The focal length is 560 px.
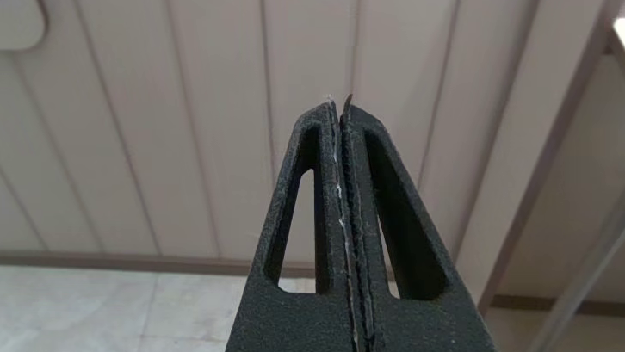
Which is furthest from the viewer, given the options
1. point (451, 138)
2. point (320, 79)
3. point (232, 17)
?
point (451, 138)

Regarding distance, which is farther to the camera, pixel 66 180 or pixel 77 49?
pixel 66 180

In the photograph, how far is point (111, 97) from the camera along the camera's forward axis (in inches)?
31.44

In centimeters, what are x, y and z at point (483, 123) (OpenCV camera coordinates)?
(24.5, -7.6, 81.3)

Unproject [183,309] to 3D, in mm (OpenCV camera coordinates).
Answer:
(-244, 252, 1072)

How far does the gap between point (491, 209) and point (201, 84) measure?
455 mm

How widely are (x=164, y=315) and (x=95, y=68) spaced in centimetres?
51.2

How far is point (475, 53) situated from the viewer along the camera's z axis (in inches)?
28.54

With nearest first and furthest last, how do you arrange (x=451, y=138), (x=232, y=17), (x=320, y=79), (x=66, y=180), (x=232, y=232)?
(x=232, y=17) < (x=320, y=79) < (x=451, y=138) < (x=66, y=180) < (x=232, y=232)

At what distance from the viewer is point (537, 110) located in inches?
24.82

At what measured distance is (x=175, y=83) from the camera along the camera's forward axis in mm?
777

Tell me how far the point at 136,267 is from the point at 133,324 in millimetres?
117

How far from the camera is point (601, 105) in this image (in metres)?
0.744

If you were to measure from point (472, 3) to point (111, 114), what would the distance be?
52.7 cm

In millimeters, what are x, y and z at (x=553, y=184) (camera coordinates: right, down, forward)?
(364, 12, 866)

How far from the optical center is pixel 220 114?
2.686 ft

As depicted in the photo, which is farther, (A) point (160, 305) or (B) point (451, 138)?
(A) point (160, 305)

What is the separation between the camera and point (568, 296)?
0.661m

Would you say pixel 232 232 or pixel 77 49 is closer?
pixel 77 49

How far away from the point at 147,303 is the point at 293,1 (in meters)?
0.675

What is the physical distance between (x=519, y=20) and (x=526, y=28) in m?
0.016

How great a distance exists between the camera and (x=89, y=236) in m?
1.061

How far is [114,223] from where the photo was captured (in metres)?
1.029
